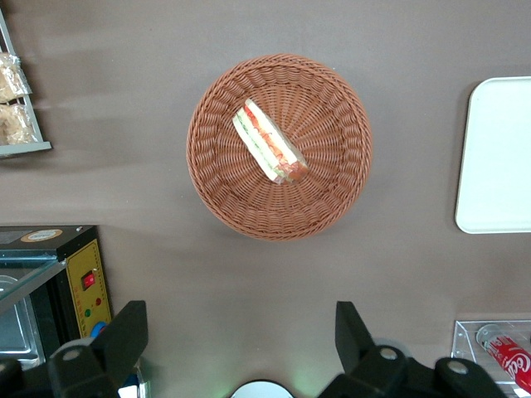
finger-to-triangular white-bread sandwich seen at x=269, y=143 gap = 33 cm
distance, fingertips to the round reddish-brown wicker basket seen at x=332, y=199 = 41 cm
